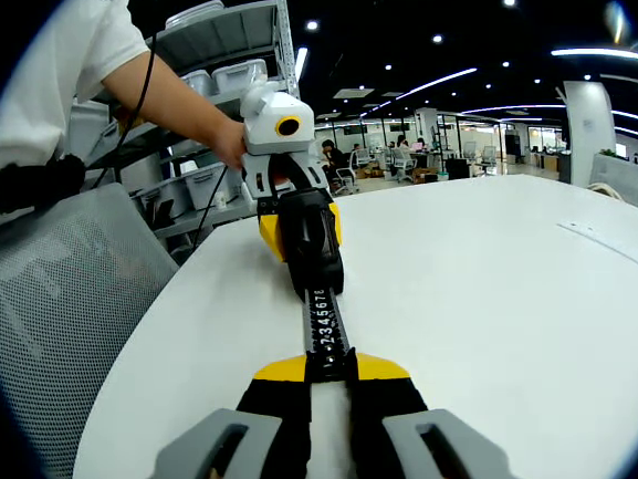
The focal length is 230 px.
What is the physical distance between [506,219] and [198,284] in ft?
1.463

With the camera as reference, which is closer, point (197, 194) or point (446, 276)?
point (446, 276)

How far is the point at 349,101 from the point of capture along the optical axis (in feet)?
16.783

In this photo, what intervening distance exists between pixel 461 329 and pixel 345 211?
35.5 cm

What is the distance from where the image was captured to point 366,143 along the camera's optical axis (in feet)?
17.255

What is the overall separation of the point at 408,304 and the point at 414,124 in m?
6.533

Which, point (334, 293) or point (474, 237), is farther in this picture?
point (474, 237)

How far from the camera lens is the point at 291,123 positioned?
0.226 meters

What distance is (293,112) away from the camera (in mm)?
212

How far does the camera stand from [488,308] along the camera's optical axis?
0.432 ft

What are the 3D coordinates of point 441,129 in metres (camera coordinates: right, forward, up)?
(3.079, 4.928, 2.841)

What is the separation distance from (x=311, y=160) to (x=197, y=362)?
0.249m

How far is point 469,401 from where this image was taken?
7.6cm

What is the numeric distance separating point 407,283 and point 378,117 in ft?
20.413

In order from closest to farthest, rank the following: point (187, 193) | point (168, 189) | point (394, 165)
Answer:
1. point (168, 189)
2. point (187, 193)
3. point (394, 165)

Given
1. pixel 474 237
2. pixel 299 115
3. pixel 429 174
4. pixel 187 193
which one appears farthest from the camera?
pixel 429 174

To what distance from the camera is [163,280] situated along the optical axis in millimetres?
291

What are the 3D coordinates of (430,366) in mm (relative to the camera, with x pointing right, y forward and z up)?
(61, 105, -70)

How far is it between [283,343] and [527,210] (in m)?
0.441

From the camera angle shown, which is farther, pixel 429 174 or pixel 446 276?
pixel 429 174

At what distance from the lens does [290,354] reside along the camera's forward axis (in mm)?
137

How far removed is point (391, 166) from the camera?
4.737 metres

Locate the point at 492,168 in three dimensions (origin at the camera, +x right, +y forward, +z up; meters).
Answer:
(3.928, 4.108, 1.675)
